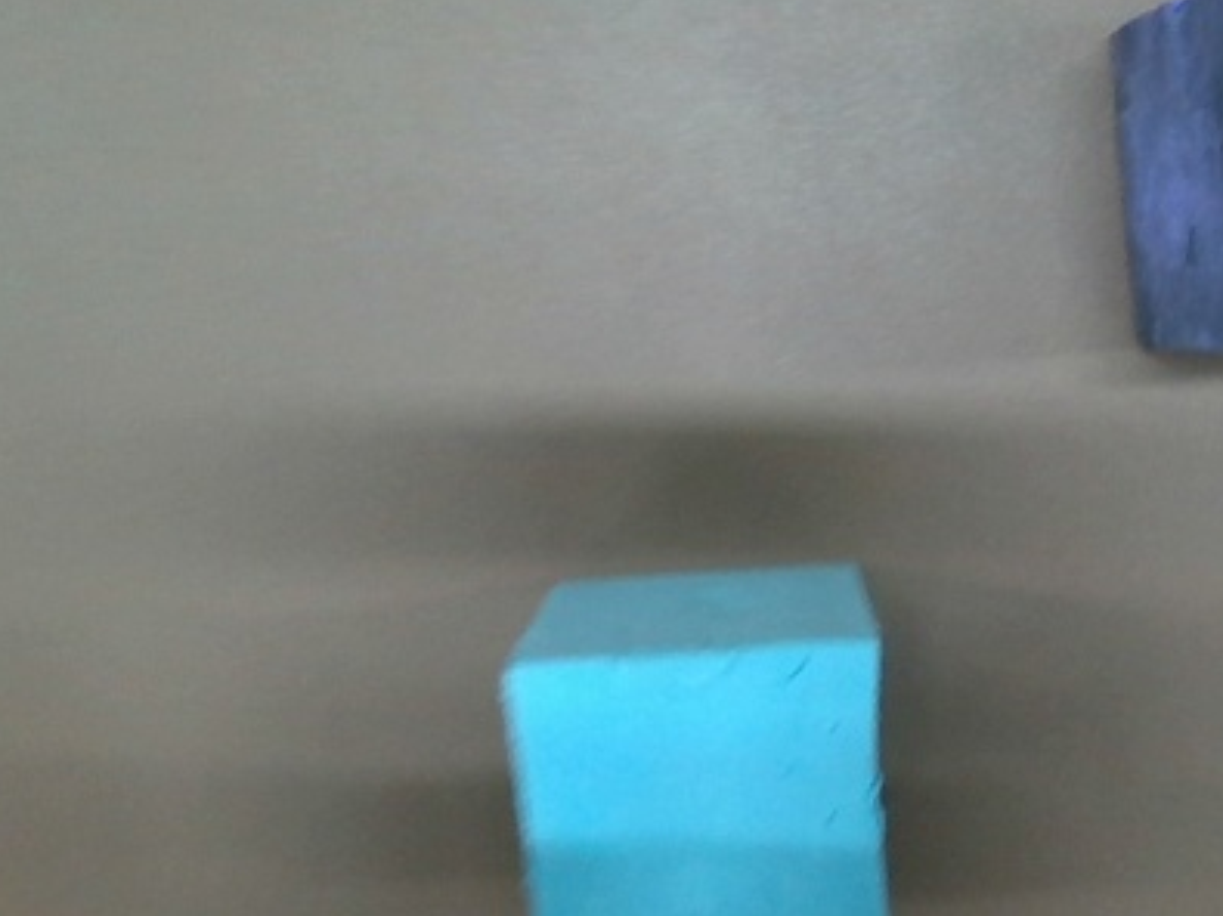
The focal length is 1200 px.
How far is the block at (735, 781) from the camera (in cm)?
19.3
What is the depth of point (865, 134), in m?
0.23
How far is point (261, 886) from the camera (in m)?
0.26
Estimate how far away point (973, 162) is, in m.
0.23
